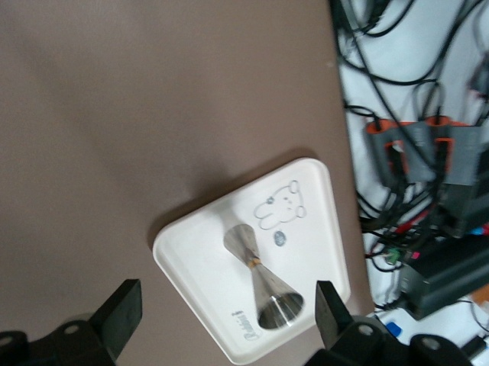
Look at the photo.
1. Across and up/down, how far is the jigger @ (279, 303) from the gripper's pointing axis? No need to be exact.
0.04 m right / 0.05 m down.
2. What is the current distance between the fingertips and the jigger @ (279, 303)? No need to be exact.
0.11 m.
